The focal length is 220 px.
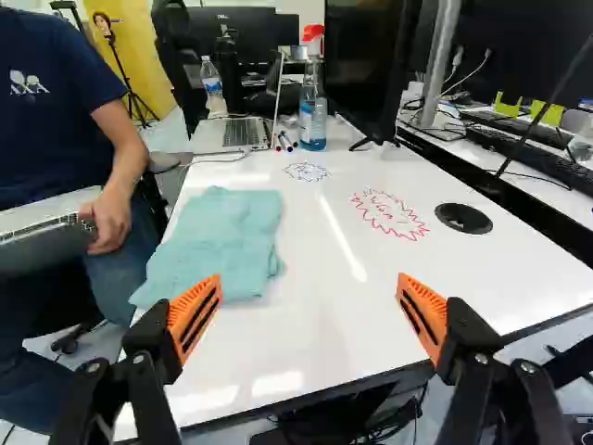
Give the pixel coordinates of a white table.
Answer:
[315, 343]

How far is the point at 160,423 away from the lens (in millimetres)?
80

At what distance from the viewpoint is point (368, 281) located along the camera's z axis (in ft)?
0.927

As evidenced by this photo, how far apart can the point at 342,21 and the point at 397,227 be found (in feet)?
2.028

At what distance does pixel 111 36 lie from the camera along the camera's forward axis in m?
2.617

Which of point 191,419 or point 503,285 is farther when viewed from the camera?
point 503,285

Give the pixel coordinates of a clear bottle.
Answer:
[213,83]

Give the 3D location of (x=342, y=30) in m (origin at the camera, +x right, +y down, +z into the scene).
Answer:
(0.106, -0.562, 0.609)

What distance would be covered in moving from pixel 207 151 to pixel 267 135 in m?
0.192

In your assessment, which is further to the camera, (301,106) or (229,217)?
(301,106)

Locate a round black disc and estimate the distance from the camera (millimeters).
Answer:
(464,217), 384 millimeters

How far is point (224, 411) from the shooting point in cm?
18.0

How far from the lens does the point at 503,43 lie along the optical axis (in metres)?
0.500

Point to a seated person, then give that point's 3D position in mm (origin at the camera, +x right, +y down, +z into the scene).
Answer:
(64, 140), at (-547, -207, 488)

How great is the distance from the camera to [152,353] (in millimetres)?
108

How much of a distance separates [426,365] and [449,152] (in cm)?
58.6

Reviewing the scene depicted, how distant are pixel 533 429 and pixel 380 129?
568 mm

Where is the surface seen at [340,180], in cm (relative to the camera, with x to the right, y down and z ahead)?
(8.0, -11.4, 49.5)

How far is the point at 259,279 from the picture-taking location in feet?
0.874

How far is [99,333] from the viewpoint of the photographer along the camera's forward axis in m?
1.007

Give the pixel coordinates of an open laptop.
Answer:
(41, 223)

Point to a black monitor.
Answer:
[366,70]

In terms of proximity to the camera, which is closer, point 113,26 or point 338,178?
point 338,178
